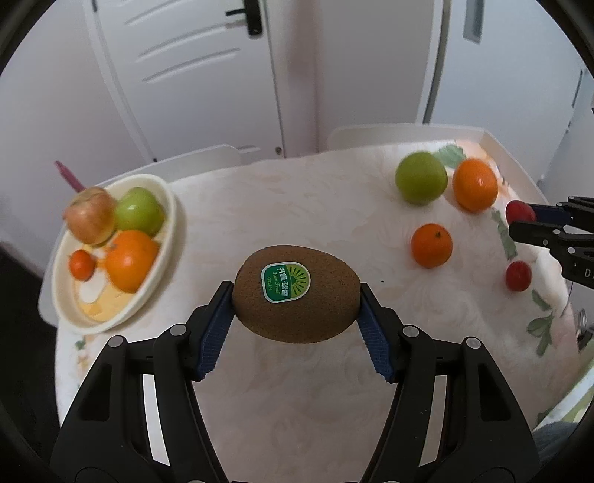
**Depth estimate for the spot at pixel (297,109), please.**
1045 millimeters

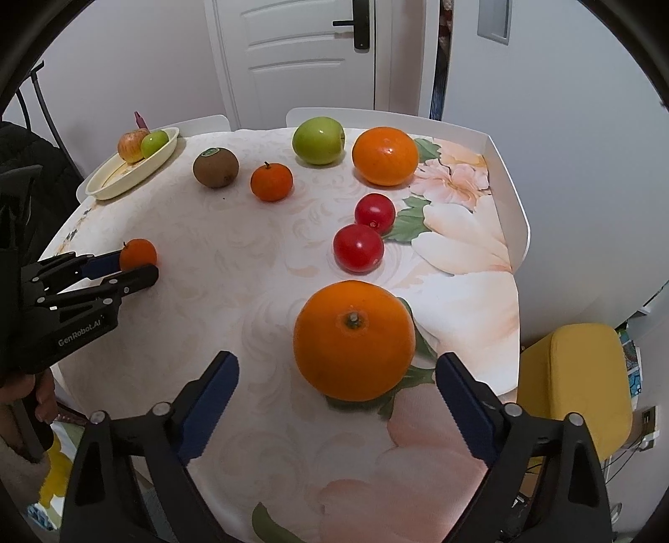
**Depth estimate for the spot at pixel (170,374), please.**
131 millimeters

